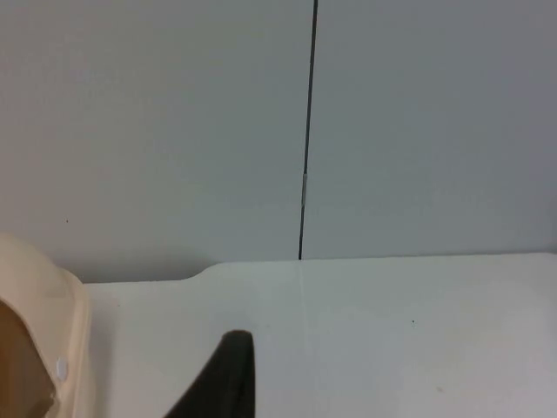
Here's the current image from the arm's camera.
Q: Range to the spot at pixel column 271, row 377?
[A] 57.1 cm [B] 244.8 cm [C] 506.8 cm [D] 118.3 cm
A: A
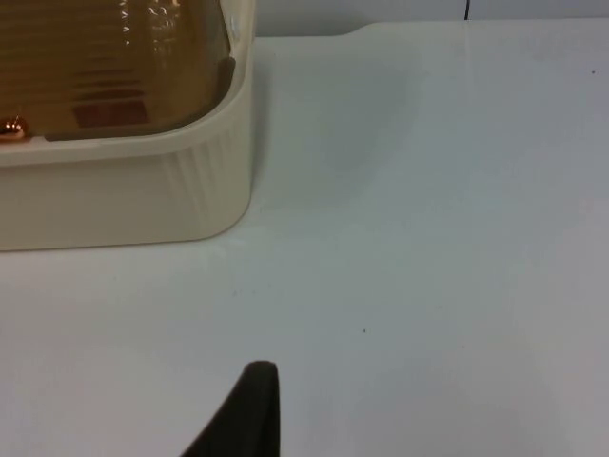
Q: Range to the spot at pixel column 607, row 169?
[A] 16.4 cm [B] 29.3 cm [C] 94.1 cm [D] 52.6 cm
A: D
